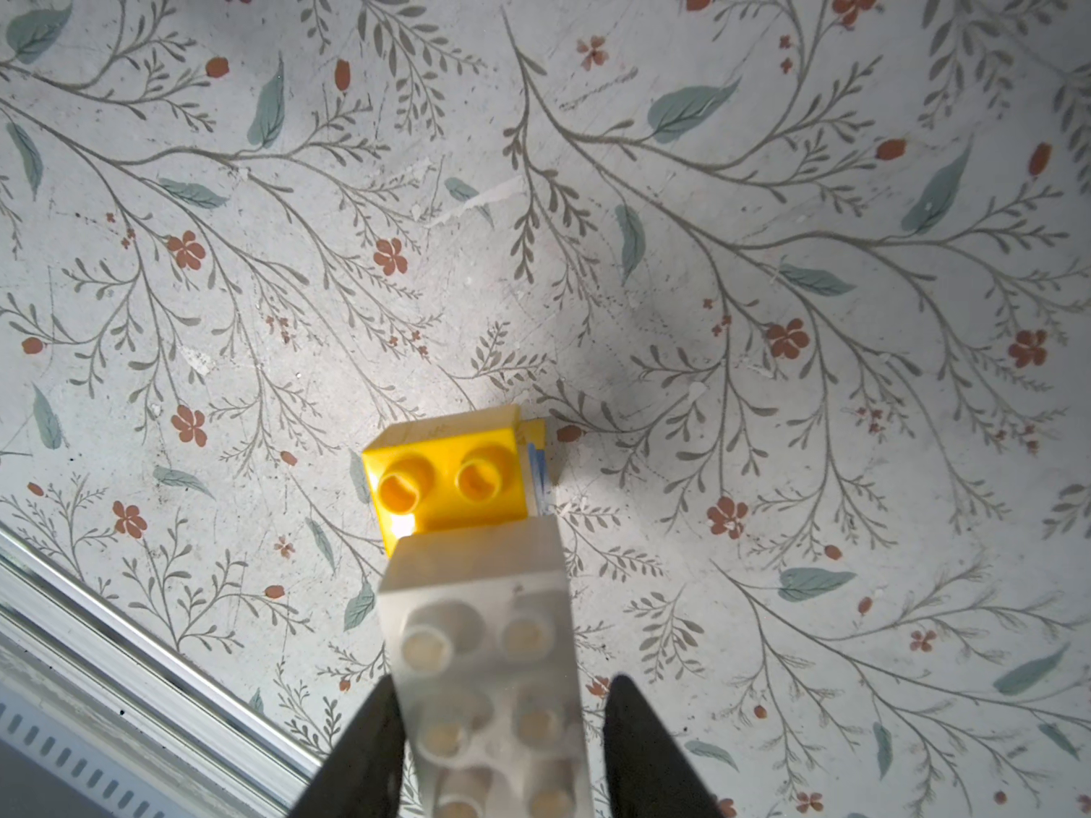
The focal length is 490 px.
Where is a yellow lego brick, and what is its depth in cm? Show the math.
Location: (446, 474)
Opposite edges: (372, 495), (521, 454)
Apparent size = √((521 - 372)² + (495 - 454)²) = 155 px
Actual size ≈ 3.1 cm
Depth = focal length · actual size / apparent size = 490 · 3.1 / 155 = 9.8 cm
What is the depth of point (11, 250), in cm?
21.2
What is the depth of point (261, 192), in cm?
19.7
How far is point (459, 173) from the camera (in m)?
0.189
